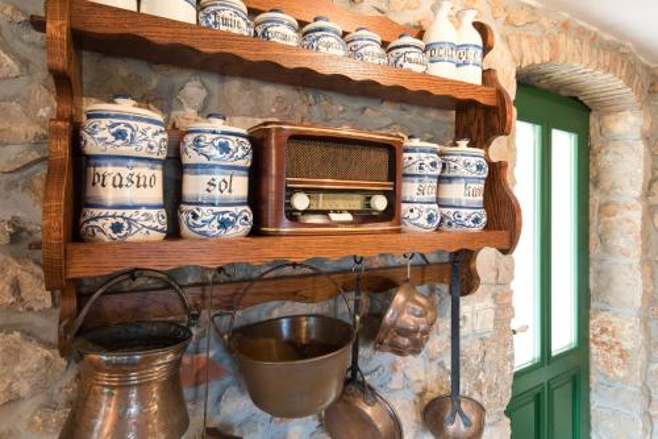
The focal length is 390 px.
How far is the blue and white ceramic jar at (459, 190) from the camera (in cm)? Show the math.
Edge pixels: (464, 139), (461, 230)
Physical span ~ 20.8 cm
Apparent span = sqrt((464 - 461)**2 + (230 - 139)**2) = 91 px
Distance = focal length * physical span / apparent span = 390 * 20.8 / 91 = 89.1 cm
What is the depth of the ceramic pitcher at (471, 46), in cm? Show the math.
Edge pixels: (470, 8), (469, 83)
Physical span ~ 17.9 cm
Apparent span = sqrt((470 - 469)**2 + (83 - 8)**2) = 75 px
Distance = focal length * physical span / apparent span = 390 * 17.9 / 75 = 93.1 cm
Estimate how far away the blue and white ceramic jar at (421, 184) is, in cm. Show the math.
Edge pixels: (420, 139), (418, 231)
Physical span ~ 20.0 cm
Apparent span = sqrt((420 - 418)**2 + (231 - 139)**2) = 92 px
Distance = focal length * physical span / apparent span = 390 * 20.0 / 92 = 84.8 cm
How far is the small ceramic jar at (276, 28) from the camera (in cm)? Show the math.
Edge pixels: (253, 21), (299, 30)
Physical span ~ 8.7 cm
Apparent span = sqrt((299 - 253)**2 + (30 - 21)**2) = 47 px
Distance = focal length * physical span / apparent span = 390 * 8.7 / 47 = 72.2 cm
